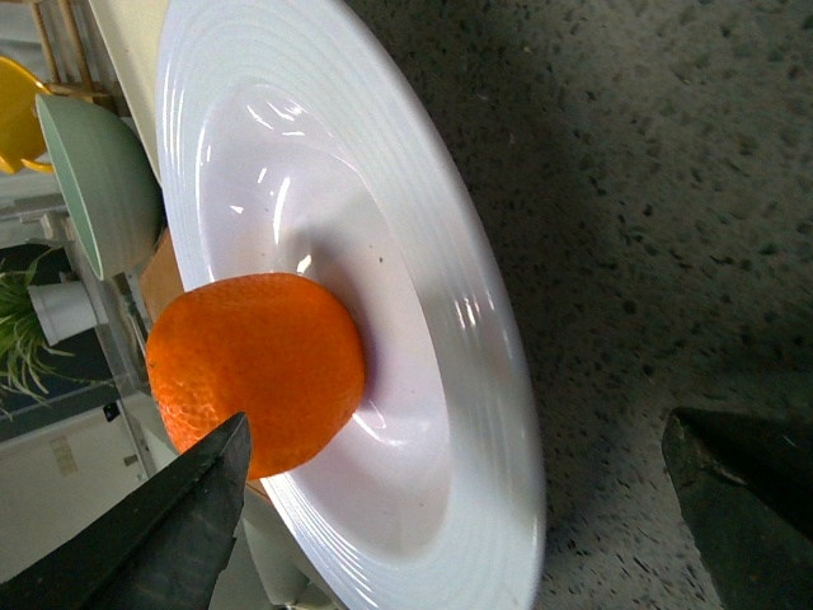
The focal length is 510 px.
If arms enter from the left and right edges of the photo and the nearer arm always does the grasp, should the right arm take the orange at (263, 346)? No
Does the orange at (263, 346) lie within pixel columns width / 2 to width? No
